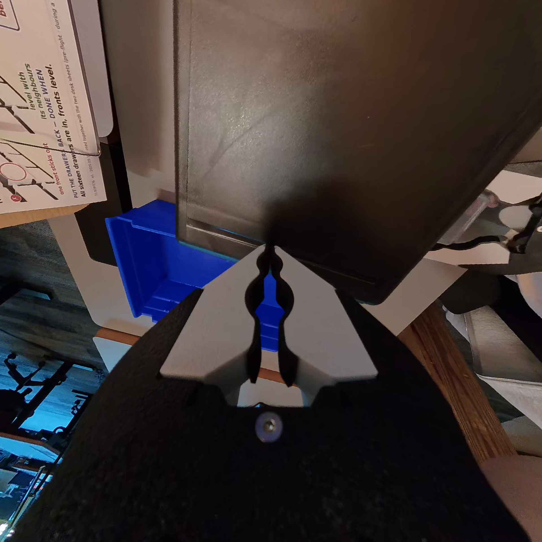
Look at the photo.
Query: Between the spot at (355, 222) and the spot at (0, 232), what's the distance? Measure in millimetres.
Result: I'd say 2268 millimetres.
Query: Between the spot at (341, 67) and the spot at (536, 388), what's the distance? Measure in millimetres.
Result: I'd say 665 millimetres.
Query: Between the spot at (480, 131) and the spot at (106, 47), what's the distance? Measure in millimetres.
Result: I'd say 385 millimetres.
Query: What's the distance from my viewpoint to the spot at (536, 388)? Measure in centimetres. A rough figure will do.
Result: Depth: 44 centimetres.
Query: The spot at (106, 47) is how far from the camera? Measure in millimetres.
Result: About 265 millimetres.
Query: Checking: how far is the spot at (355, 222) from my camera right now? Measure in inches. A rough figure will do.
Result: That's 5 inches.
